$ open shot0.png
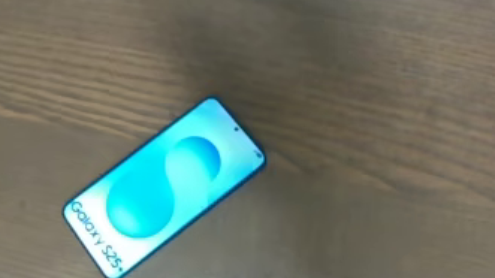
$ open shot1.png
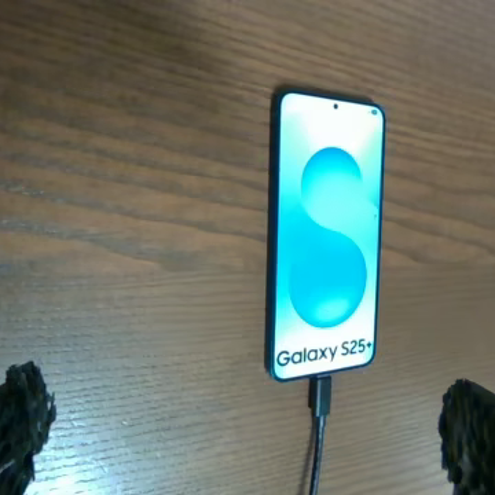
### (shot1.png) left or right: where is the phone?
right

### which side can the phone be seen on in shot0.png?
left

